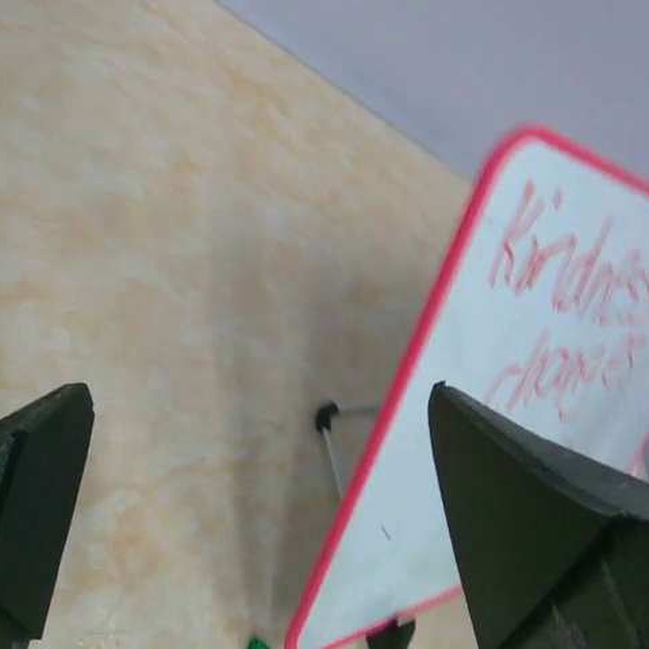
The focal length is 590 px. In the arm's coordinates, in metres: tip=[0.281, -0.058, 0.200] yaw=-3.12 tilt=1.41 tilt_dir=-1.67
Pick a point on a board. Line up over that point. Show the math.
Board: at (592, 276)
Where the gripper would land: (23, 513)
Error right in the picture ≈ 0.222 m
Error up in the picture ≈ 0.121 m
Picture right, in the arm's axes = (cos(yaw), sin(yaw)) = (cos(-3.12), sin(-3.12)) = (-1.000, -0.022)
Picture up, in the arm's axes = (-sin(yaw), cos(yaw)) = (0.022, -1.000)
Move = error right · picture right + error up · picture up = 0.222 · (-1.000, -0.022) + 0.121 · (0.022, -1.000) = (-0.219, -0.126) m
New position = tip + move = (0.281, -0.058) + (-0.219, -0.126) = (0.062, -0.184) m
Distance to move = √((-0.219)² + (-0.126)²) = 0.253 m
Lined up already (within 0.02 m)? 0.253 ≥ 0.02, so no
